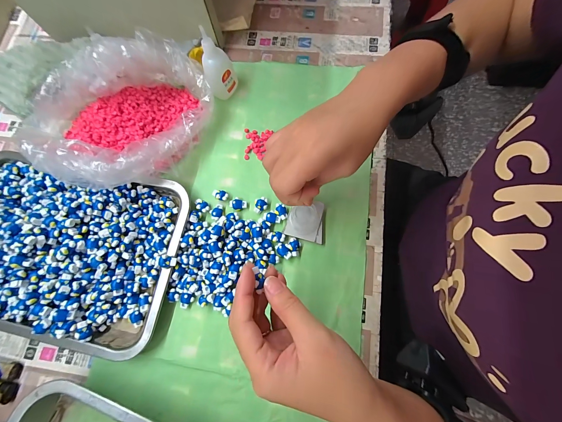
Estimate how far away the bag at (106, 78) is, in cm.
30.8
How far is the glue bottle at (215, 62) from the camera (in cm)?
32.3
